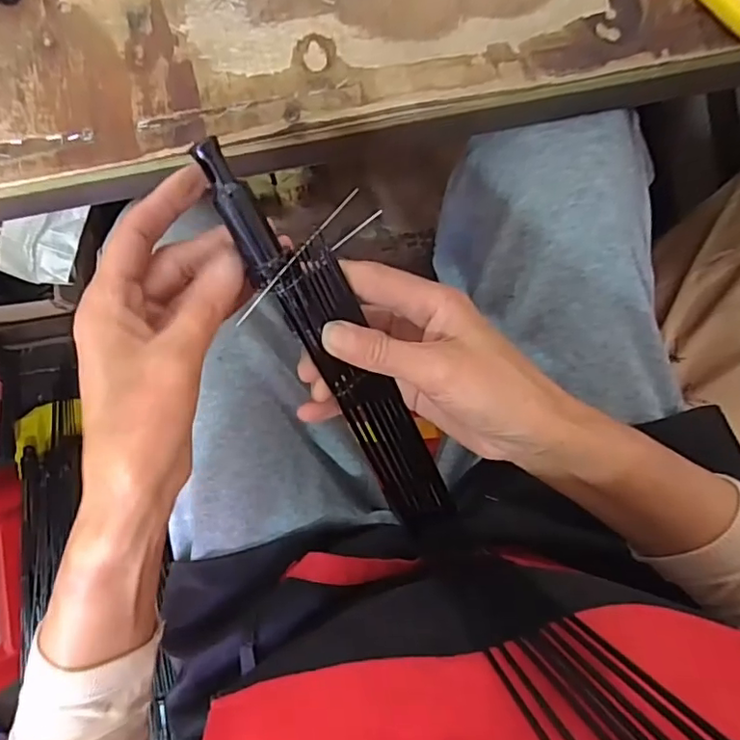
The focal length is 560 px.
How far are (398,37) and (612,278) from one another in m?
0.207

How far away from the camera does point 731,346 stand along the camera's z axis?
668 millimetres

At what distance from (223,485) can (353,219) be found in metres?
0.761

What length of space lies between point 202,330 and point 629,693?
208 mm

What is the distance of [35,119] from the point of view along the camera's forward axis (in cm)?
33.4

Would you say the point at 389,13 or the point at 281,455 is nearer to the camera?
the point at 389,13

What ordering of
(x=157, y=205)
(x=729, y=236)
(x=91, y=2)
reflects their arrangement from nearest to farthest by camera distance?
(x=157, y=205) < (x=91, y=2) < (x=729, y=236)

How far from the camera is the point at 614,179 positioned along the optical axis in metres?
0.398

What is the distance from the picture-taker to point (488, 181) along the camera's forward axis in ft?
1.407

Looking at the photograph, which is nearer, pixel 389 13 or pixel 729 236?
pixel 389 13

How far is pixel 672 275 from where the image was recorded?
73.4cm

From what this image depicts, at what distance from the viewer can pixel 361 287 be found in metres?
0.292

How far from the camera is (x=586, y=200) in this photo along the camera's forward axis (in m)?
0.400

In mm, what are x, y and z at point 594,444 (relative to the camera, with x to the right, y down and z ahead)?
(105, 38, 292)

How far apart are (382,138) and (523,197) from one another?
684mm

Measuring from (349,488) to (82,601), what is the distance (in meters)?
0.280

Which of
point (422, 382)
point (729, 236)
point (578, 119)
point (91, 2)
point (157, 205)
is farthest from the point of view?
point (729, 236)

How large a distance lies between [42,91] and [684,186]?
98.5 centimetres

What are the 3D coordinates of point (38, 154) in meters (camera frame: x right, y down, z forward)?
(-0.210, -0.134, 0.333)

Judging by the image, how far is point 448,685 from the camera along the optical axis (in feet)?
0.781

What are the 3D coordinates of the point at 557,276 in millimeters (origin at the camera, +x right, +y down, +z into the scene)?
(121, -61, 412)

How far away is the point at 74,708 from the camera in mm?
264

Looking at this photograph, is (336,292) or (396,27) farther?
(396,27)
